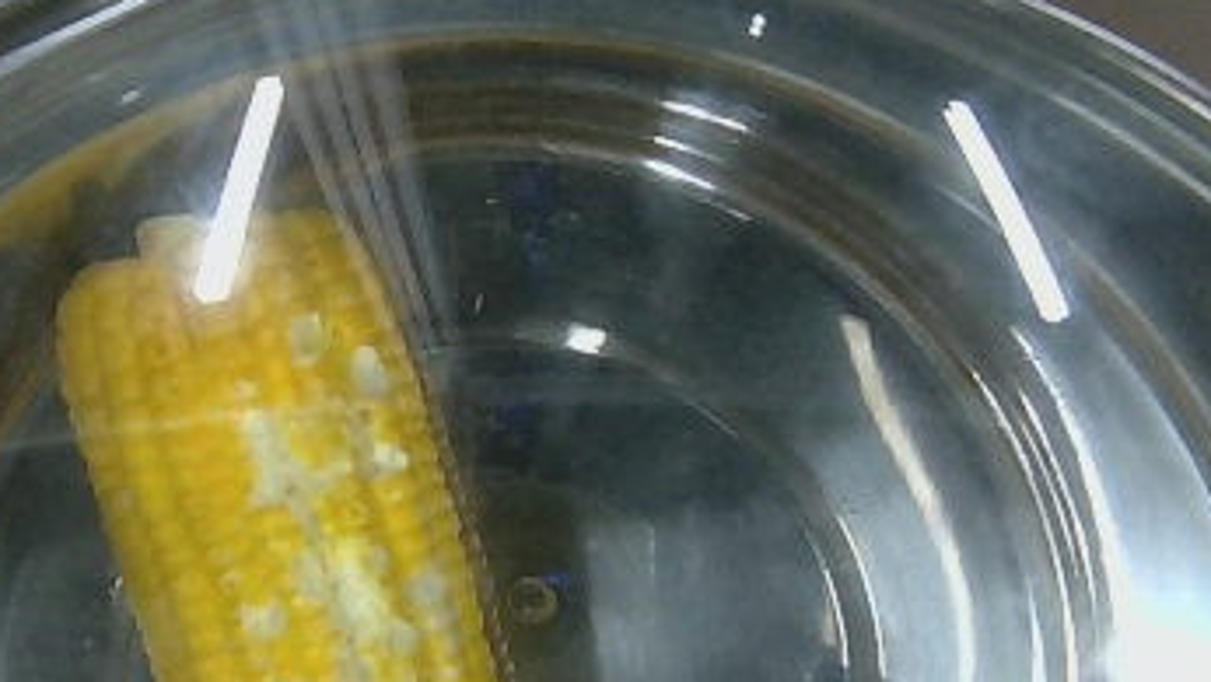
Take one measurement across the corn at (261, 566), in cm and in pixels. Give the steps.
Physical span: about 5.0 cm
Edges: (129, 612), (453, 500)
Span in the image = sqrt((453 - 129)^2 + (612 - 500)^2) = 343 px
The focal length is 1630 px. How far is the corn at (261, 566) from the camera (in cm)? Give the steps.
Depth = focal length * physical span / span in the image = 1630 * 5.0 / 343 = 23.8 cm
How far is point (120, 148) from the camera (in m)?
0.20
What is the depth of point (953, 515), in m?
0.27
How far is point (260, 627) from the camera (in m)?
0.23
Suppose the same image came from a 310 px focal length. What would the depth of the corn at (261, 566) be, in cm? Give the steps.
Depth = focal length * physical span / span in the image = 310 * 5.0 / 343 = 4.5 cm
